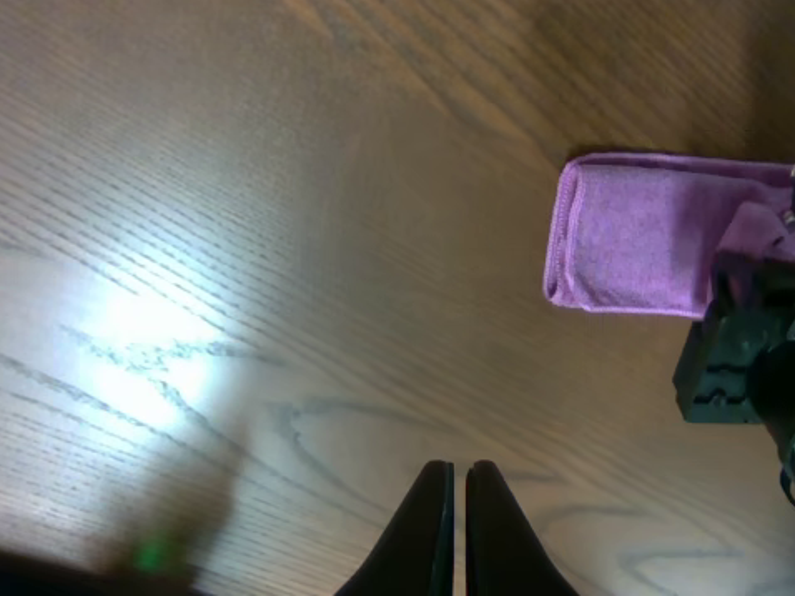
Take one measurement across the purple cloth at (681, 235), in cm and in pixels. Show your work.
True size: about 10.8 cm
Opposite edges: (677, 314), (686, 157)
Size in pixels = sqrt((686 - 677)^2 + (314 - 157)^2) = 157 px
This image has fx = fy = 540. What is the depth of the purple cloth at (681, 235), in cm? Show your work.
Distance from the camera = focal length * true size / size in pixels = 540 * 10.8 / 157 = 37.1 cm
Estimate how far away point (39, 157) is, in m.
0.284
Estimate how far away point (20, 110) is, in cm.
27.6
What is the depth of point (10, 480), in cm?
32.8
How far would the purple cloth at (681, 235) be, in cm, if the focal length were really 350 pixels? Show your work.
Distance from the camera = focal length * true size / size in pixels = 350 * 10.8 / 157 = 24.1 cm
